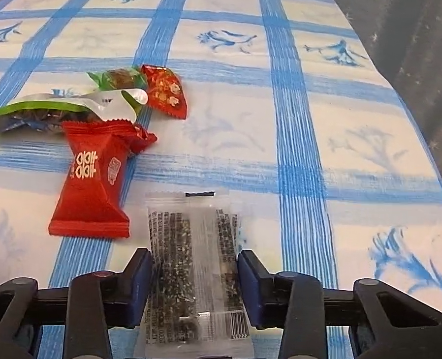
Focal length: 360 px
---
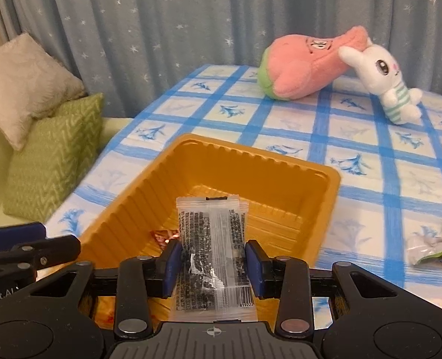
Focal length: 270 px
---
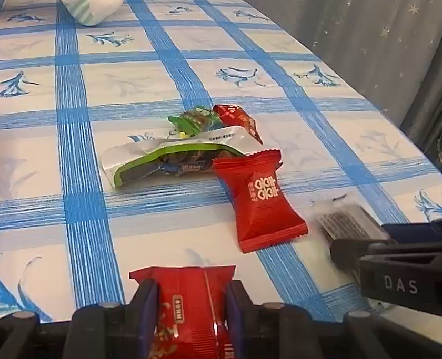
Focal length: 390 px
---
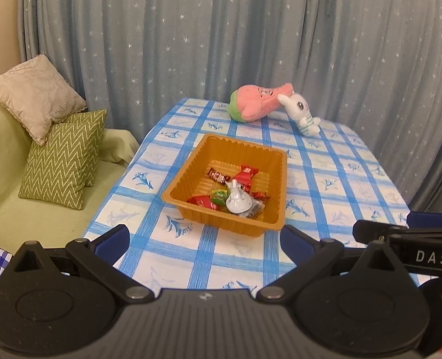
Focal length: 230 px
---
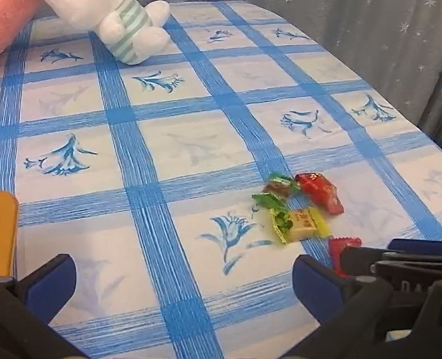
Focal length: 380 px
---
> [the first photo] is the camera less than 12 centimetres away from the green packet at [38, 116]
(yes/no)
No.
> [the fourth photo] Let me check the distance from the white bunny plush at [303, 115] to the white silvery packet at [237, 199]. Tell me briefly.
I get 46.5 centimetres.
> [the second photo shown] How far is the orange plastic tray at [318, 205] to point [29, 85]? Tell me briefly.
Best guess: 105.8 centimetres.
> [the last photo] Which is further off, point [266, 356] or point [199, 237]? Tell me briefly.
It's point [199, 237].
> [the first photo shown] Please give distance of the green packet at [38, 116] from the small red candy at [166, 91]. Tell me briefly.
It's about 8.9 centimetres.
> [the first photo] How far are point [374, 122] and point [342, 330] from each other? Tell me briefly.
The distance is about 18.1 centimetres.
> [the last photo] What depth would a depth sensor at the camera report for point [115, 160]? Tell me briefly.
It's about 31.7 centimetres away.
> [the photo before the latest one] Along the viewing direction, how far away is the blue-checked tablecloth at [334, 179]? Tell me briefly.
I'd estimate 60.5 centimetres.
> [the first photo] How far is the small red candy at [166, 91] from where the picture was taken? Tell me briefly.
Roughly 25.0 centimetres.
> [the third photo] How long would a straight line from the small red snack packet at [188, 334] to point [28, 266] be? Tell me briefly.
That's roughly 13.0 centimetres.
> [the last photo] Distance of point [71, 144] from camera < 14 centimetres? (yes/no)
No.
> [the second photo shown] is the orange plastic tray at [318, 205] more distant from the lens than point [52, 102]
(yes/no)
No.
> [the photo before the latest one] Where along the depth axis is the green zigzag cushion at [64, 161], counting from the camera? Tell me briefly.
79.0 centimetres or so.
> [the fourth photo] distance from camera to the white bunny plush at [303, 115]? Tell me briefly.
The white bunny plush at [303, 115] sits about 74.2 centimetres away.
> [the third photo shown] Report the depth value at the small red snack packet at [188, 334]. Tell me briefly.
Depth: 12.4 centimetres.
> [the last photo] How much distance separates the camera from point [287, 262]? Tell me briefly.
That's 26.7 centimetres.
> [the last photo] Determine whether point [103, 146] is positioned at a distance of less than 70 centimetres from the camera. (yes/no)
Yes.
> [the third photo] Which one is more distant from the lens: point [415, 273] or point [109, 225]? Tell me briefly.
That's point [109, 225].
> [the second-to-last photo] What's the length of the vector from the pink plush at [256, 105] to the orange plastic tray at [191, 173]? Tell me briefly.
About 40.2 centimetres, straight-line.
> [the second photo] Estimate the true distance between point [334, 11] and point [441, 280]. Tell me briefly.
My estimate is 63.3 centimetres.
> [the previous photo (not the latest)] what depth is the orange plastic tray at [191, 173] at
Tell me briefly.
The depth is 48.5 centimetres.
